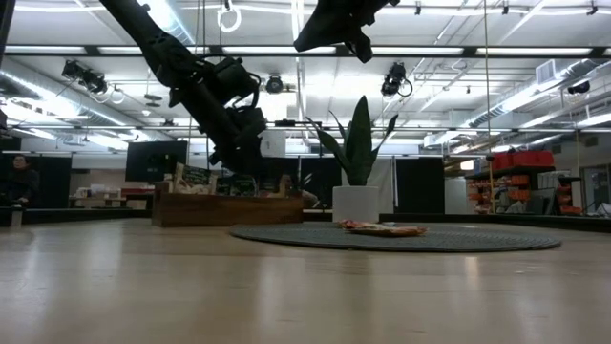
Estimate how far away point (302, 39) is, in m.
0.406
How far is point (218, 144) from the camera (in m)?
0.560
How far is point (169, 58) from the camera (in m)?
0.503
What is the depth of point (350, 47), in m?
0.494
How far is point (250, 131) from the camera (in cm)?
50.4
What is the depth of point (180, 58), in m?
0.514
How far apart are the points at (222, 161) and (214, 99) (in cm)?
12.2
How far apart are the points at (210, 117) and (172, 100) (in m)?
0.066
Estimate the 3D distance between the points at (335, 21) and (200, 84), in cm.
27.1
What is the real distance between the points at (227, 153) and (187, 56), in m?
0.183
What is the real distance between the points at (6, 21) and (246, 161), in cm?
37.5
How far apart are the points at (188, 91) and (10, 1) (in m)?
0.247
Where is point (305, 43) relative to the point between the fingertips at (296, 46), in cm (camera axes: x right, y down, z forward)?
1.3, -0.1, -0.7
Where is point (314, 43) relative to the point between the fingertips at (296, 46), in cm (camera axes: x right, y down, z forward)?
2.4, -0.2, -0.5
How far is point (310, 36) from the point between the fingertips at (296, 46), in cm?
2.5
